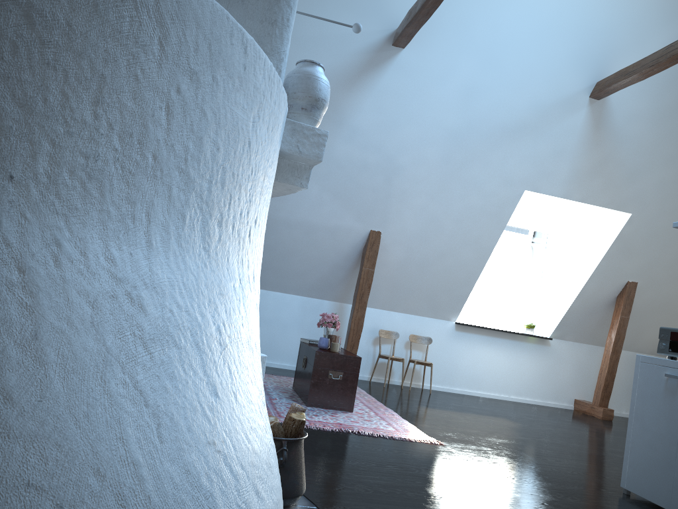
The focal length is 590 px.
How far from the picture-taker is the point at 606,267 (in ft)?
25.0

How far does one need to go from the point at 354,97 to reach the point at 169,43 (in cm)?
491

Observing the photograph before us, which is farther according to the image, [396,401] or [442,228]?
[442,228]

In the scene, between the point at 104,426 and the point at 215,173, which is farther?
the point at 215,173

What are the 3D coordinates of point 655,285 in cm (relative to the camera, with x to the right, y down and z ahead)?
(424, 41, 785)

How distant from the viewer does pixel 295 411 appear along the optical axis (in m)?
2.81

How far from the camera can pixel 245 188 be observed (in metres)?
1.67

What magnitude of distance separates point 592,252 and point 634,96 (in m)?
2.26

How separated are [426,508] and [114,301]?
229 cm

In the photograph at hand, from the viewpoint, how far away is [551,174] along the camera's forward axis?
22.0 feet

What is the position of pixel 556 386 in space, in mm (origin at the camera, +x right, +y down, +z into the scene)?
(3089, 1866, 8339)

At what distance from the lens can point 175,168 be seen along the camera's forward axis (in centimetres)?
135

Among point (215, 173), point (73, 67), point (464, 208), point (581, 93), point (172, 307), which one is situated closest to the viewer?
point (73, 67)

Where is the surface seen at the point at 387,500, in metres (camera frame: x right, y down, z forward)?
(0.24, 1.23, 2.93)

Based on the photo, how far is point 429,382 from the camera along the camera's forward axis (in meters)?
7.93

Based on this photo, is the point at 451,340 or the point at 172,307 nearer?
the point at 172,307

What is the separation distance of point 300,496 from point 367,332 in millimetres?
5209

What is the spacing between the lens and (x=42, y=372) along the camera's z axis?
942 mm

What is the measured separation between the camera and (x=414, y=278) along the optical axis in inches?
297

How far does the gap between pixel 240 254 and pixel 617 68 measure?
5.66m

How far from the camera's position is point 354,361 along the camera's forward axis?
524cm

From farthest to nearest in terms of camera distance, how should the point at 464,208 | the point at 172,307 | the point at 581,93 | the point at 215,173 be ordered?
the point at 464,208
the point at 581,93
the point at 215,173
the point at 172,307

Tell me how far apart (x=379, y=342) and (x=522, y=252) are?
24.7 feet
